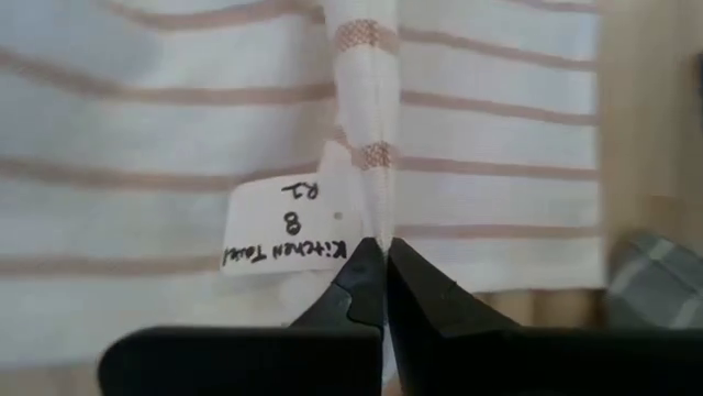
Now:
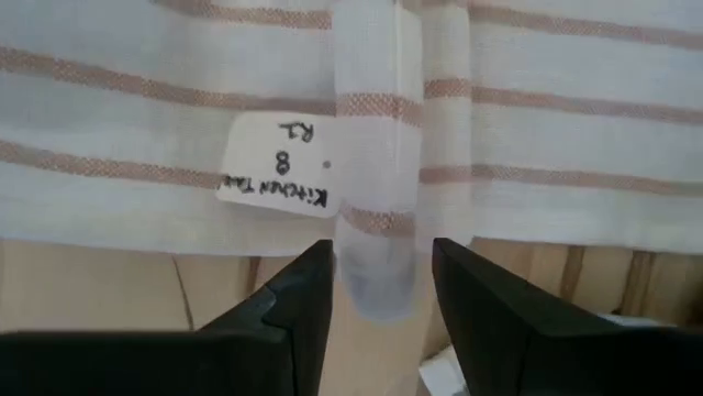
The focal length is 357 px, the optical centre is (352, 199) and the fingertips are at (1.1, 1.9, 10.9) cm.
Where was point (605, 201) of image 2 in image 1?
[507, 249]
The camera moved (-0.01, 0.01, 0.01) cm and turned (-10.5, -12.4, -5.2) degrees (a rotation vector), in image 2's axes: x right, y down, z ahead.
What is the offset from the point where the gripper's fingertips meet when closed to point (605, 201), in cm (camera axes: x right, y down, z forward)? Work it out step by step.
Same point in image 1: (507, 249)
Lens distortion: small
Without the rotation = (507, 249) rotated by (10.5, 12.4, 5.2) degrees = (604, 204)
Shift in y = 204 − 201 = 3 px, too small to triangulate
Estimated depth ≈ 16.0 cm
Right of the camera ≈ 11.5 cm
Down from the camera ≈ 0.1 cm
From the fingertips = (right, down, depth) − fingertips = (11.5, 0.1, 16.0) − (1.1, 1.9, 10.9) = (10.4, -1.8, 5.1) cm
Would the fingertips close on that exact spot? no
